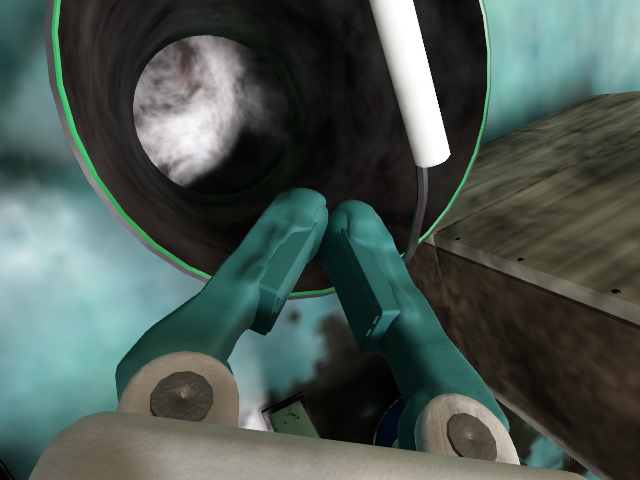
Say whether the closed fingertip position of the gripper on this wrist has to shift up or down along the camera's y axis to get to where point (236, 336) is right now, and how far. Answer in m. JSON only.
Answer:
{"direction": "down", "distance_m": 0.026}

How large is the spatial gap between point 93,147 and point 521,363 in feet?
1.29

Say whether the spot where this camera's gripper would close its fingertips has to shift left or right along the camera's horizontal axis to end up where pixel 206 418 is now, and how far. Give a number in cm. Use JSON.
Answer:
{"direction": "left", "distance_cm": 1.8}

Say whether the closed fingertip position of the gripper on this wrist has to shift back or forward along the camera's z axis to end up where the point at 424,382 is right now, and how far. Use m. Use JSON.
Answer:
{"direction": "back", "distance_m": 0.041}

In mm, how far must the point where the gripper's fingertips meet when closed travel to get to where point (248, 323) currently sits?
45

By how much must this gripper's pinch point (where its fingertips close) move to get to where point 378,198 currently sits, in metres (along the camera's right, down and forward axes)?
(0.045, -0.026, 0.183)

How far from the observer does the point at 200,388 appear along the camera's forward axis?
63mm

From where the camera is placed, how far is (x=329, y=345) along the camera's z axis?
679mm

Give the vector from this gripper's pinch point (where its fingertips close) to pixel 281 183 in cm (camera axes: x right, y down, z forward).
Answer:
(-4.9, -6.6, 37.4)

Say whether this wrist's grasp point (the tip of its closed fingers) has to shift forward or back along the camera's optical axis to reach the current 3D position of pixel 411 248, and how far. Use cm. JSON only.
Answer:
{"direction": "forward", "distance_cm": 5.5}

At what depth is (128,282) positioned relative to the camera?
0.53 metres

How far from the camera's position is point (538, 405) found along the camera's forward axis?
1.254ft

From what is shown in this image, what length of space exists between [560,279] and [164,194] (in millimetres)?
330

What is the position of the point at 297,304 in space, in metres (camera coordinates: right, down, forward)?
(-0.036, 0.104, 0.637)

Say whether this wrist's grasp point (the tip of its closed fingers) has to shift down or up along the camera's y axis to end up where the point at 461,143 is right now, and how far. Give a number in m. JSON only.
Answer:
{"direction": "up", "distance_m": 0.055}

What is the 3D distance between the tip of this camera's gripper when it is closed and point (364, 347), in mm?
43

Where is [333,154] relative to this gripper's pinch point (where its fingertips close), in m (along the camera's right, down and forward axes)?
(0.013, -0.085, 0.293)

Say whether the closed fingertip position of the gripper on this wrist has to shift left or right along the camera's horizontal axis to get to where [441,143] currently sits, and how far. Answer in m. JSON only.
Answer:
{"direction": "right", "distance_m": 0.038}

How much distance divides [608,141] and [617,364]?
1.200 feet

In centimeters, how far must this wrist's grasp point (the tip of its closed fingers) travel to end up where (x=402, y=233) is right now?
14.1
